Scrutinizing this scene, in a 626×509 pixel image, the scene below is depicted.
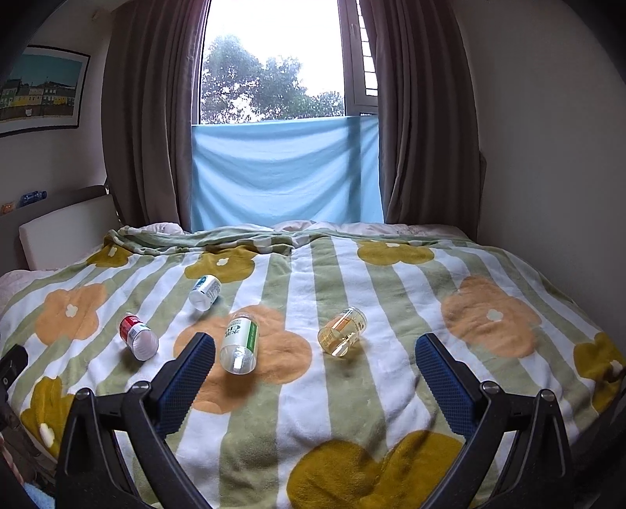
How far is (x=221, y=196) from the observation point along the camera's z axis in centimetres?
127.2

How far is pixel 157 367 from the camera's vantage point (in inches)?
13.56

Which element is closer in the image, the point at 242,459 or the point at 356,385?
the point at 242,459

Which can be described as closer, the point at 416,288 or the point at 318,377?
the point at 318,377

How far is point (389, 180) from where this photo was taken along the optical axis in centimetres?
115.3

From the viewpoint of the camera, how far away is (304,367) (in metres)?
0.36

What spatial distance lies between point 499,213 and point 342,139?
3.084ft

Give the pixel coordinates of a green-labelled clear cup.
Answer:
(240, 341)

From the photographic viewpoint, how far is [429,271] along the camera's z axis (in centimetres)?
58.1

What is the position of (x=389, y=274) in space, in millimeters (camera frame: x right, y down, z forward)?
(194, 21, 602)

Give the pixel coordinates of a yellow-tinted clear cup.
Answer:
(342, 331)

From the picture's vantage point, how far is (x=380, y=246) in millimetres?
727

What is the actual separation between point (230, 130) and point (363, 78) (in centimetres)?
83.4

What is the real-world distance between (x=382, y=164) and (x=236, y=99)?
916 millimetres

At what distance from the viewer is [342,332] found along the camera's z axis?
15.10 inches

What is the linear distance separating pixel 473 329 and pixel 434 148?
104.1 cm

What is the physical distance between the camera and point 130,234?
32.07 inches

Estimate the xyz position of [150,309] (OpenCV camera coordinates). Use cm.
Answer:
(-43.5, 11.4, 52.2)

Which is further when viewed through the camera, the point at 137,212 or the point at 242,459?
the point at 137,212
